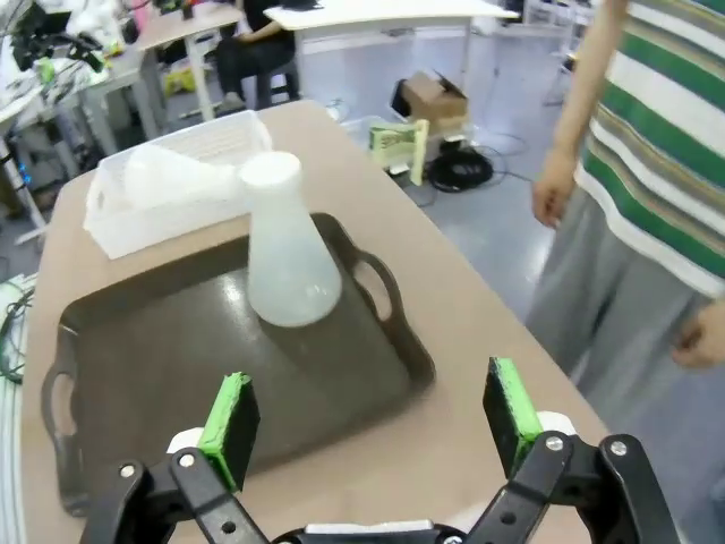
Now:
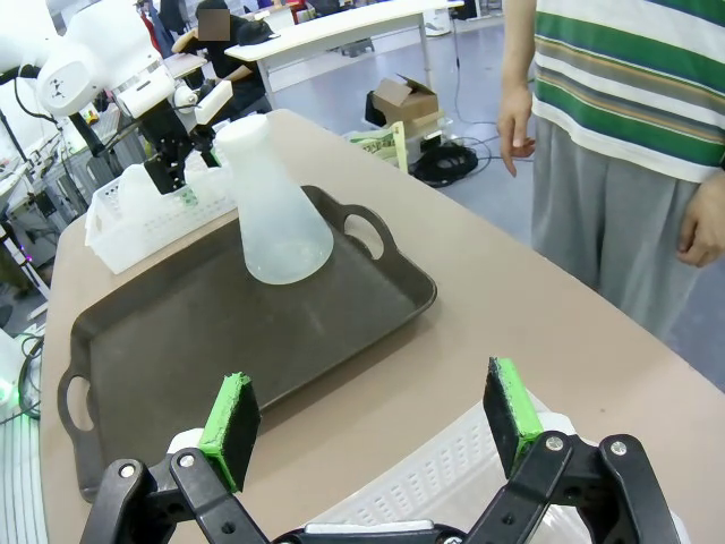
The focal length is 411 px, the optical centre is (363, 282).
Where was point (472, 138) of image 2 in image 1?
[492, 149]
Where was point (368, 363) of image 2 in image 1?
[357, 433]
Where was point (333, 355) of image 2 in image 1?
[324, 417]
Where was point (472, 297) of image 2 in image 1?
[469, 384]
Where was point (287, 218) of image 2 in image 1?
[301, 265]
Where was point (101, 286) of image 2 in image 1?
[96, 267]
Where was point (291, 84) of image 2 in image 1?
[323, 51]
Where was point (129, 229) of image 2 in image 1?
[133, 219]
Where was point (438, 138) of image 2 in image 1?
[459, 142]
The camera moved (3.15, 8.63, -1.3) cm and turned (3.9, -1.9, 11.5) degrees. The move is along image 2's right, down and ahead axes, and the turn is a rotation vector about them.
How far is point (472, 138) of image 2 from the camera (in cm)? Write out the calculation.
In image 1: (492, 149)
Lens distortion: too large to triangulate
Estimated depth ≈ 234.9 cm
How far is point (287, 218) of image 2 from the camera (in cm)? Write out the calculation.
In image 1: (301, 265)
Lens distortion: small
Corrected for the turn = (301, 265) rotated by (-3.9, 1.9, -11.5) degrees = (315, 304)
Shift in y = 304 - 218 = 86 px
Pixels from centre = 304 - 282 = 22 px
Depth = (focal length × move down - pixels from centre × move ahead) / shift = (411 × 8.63 - 22 × (-1.3)) / 86 = (3546.93 - (-28.6)) / 86 = 3575.53 / 86 = 41.6 cm
